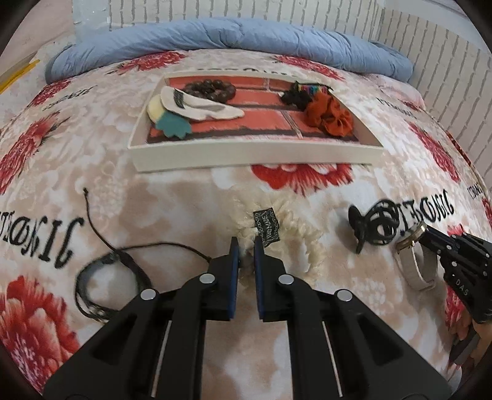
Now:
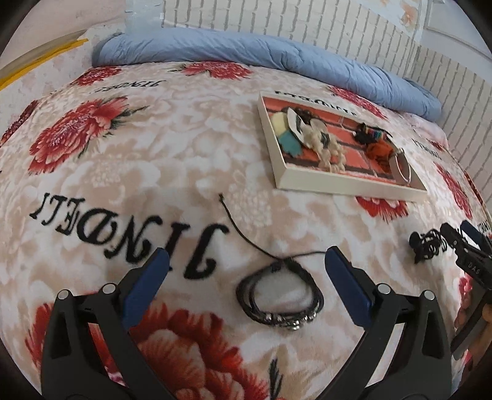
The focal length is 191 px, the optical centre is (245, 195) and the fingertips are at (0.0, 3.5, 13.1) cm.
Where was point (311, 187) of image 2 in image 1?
[175, 164]
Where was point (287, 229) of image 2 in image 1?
[135, 216]
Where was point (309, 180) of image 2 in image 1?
[168, 156]
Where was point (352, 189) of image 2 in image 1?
[240, 156]
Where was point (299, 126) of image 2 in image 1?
[182, 100]
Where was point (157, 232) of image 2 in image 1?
[44, 230]
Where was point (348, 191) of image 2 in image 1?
[236, 159]
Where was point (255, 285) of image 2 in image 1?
[88, 276]
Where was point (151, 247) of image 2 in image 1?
[39, 243]
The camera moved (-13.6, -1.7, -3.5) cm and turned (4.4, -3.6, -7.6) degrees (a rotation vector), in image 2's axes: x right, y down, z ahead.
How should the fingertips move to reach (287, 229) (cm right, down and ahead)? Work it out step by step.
Match in image 1: (135, 216)
Lens distortion: too large to triangulate
Estimated depth ≈ 19.1 cm
Right of the camera = (x - centre x) × depth / focal length = (287 - 245) × 19.1 / 191 = 4.2 cm
Down from the camera = (y - centre y) × depth / focal length = (229 - 195) × 19.1 / 191 = 3.4 cm
Offset = (right, down, depth) - fingertips = (4.2, 3.4, 19.1) - (0.0, 3.5, 13.1) = (4.2, -0.1, 6.0) cm
Between the fingers? no
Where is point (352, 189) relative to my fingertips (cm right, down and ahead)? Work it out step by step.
Match in image 1: (240, 156)
Lens distortion: too large to triangulate
Estimated depth ≈ 22.5 cm
Right of the camera ≈ 14.1 cm
Down from the camera ≈ -0.9 cm
Offset = (right, down, depth) - fingertips = (14.1, -0.9, 22.5) - (0.0, 3.5, 13.1) = (14.1, -4.4, 9.4) cm
Between the fingers? no
